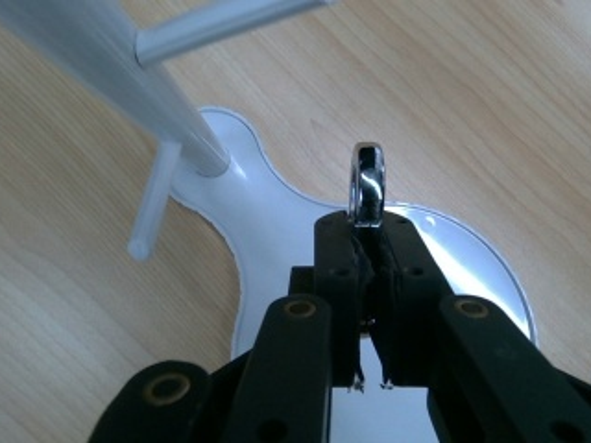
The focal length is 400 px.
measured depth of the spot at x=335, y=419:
221 mm
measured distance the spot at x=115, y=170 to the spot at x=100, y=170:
8 mm
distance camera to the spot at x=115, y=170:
238 mm
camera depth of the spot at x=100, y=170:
239 mm
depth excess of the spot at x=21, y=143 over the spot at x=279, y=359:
180 mm
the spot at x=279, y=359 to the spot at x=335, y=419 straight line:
186 mm
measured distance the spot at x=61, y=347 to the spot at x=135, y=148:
119 mm
